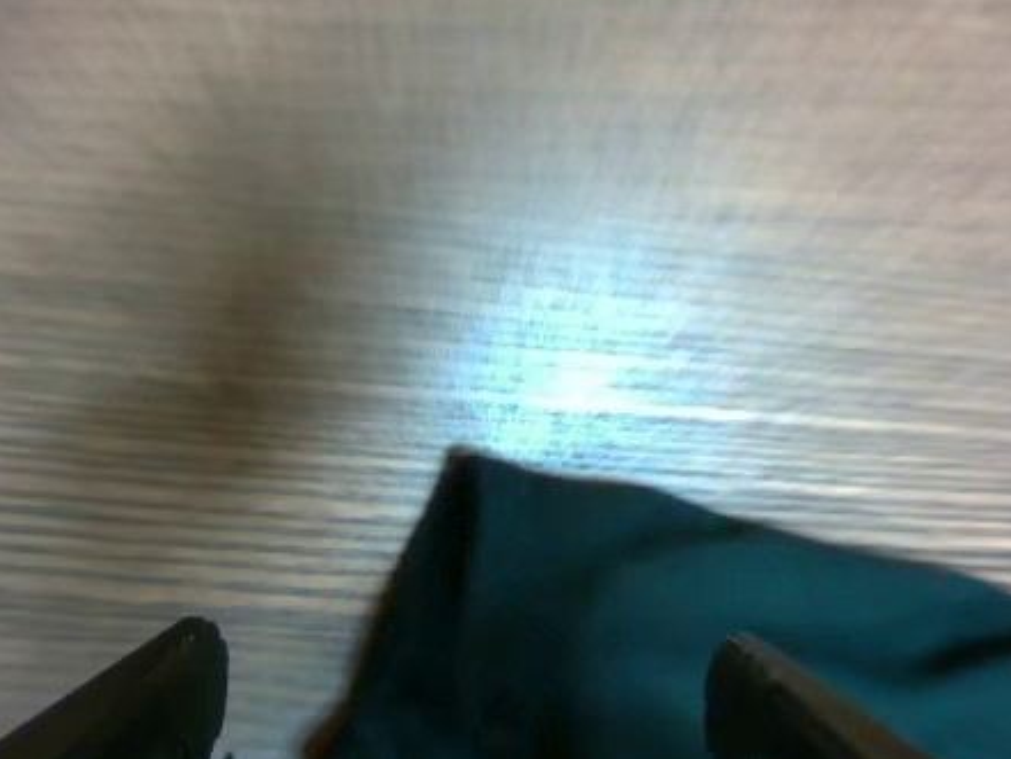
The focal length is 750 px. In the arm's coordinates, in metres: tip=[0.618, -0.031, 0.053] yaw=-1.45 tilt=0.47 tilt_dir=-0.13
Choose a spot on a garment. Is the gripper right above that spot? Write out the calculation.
Garment: pixel (574, 588)
Spot straight below the gripper: (435, 565)
Error right in the picture ≈ 0.029 m
Error up in the picture ≈ -0.004 m
Picture right, in the arm's axes = (cos(yaw), sin(yaw)) = (cos(-1.45), sin(-1.45)) = (0.121, -0.993)
Picture up, in the arm's axes = (-sin(yaw), cos(yaw)) = (0.993, 0.121)
Move = error right × picture right + error up × picture up = 0.029 × (0.121, -0.993) + (-0.004) × (0.993, 0.121) = (0.000, -0.029) m
Goal = tip + move = (0.618, -0.031) + (0.000, -0.029) = (0.618, -0.060) m
Distance to move = √(0.000² + (-0.029)²) = 0.029 m
Lined up (within 0.02 m)? 0.029 ≥ 0.02, so no
